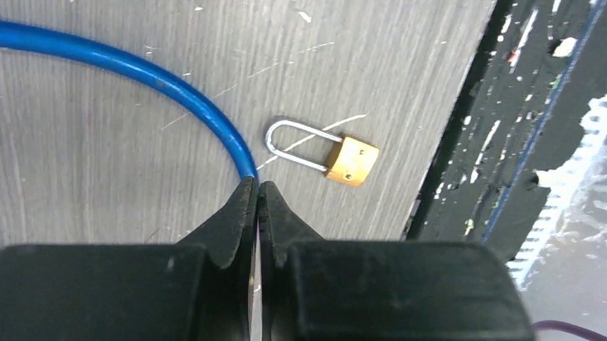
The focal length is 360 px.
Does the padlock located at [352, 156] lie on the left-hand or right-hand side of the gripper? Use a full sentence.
To center on the padlock, the arm must translate right.

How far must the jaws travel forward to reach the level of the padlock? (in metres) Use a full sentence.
The forward distance from the fingertips along the gripper's pointing direction to the padlock is 0.059 metres.

